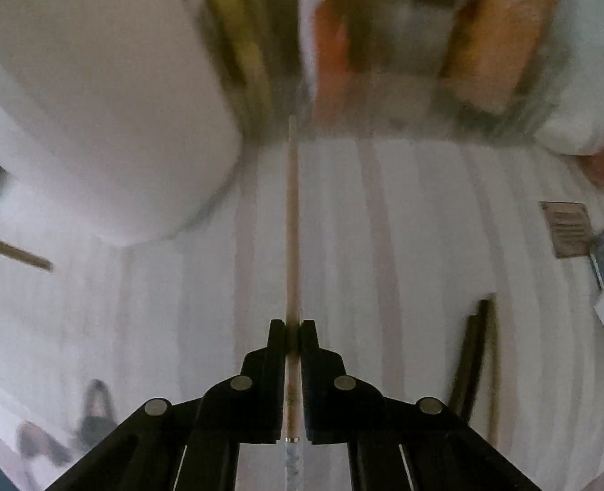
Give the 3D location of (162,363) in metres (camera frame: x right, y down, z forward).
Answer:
(-0.073, 0.061, 0.123)

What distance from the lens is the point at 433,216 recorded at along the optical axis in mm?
138

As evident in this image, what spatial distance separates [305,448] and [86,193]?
0.18 metres

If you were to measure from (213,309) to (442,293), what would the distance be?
114mm

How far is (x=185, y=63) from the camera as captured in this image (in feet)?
0.40

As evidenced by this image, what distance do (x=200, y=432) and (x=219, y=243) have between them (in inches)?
4.12

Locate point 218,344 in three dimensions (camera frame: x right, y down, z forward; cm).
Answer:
(-4.1, 4.8, 12.6)

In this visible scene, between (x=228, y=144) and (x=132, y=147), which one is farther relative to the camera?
(x=228, y=144)

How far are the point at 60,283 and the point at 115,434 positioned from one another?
15.7cm

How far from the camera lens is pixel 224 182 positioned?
16.0 centimetres

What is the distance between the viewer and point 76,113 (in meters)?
0.09

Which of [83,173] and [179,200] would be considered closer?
[83,173]

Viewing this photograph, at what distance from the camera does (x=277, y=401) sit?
0.07m

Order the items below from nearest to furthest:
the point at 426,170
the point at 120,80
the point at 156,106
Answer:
1. the point at 120,80
2. the point at 156,106
3. the point at 426,170

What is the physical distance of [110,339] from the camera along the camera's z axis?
128 millimetres

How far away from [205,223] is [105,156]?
0.228 feet

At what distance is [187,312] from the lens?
0.13 m

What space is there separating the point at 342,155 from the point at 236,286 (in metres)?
0.09

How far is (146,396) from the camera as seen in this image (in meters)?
0.12

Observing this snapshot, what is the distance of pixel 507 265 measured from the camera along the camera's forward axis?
4.80 inches

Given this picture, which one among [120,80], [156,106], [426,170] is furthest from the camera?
[426,170]

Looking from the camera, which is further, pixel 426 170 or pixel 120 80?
pixel 426 170

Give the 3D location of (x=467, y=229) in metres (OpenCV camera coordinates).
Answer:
(0.091, -0.009, 0.133)
